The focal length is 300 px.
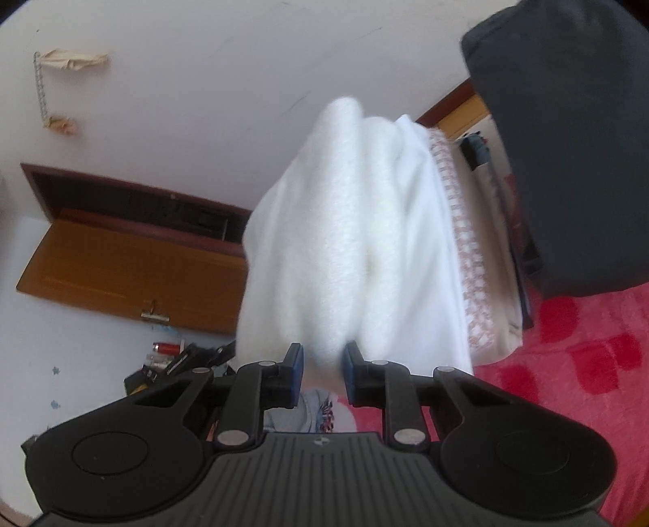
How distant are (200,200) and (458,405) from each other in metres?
1.83

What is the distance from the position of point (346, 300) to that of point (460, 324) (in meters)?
0.09

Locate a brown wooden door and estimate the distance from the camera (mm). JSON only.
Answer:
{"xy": [134, 264], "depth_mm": 1927}

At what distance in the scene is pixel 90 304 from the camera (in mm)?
1604

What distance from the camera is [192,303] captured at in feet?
6.51

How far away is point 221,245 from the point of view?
2.41m

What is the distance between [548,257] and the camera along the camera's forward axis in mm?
150

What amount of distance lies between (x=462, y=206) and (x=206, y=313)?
202.5 centimetres

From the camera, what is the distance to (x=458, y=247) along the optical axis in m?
0.20

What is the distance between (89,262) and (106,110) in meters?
1.28

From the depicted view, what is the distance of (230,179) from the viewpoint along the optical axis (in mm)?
1487

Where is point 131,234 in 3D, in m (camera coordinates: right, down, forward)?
(-1.548, -0.334, 2.070)

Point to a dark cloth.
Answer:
(568, 142)

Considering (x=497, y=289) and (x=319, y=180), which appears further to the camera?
(x=497, y=289)

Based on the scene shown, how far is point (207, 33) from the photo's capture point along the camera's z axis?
2.270 ft

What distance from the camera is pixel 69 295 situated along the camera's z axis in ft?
5.01

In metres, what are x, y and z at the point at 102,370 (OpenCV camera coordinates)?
(-1.668, 0.715, 1.747)

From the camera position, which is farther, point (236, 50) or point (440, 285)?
point (236, 50)
